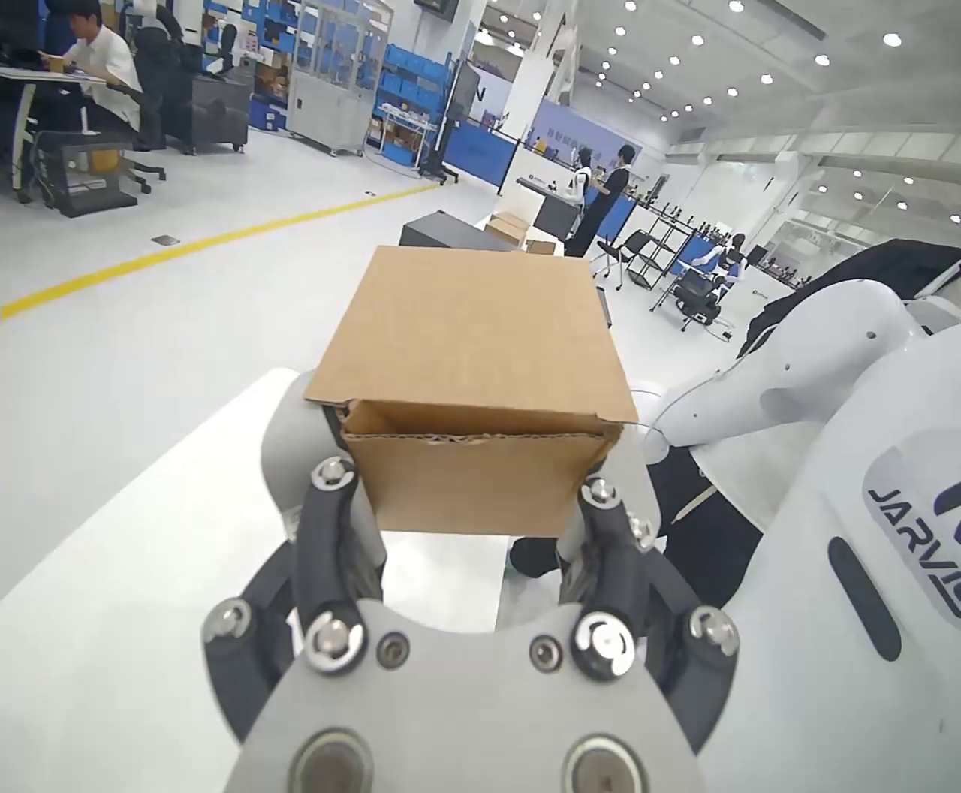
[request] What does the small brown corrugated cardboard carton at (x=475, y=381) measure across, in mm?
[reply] 85 mm
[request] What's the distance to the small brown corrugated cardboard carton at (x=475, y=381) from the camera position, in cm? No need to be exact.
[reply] 10 cm
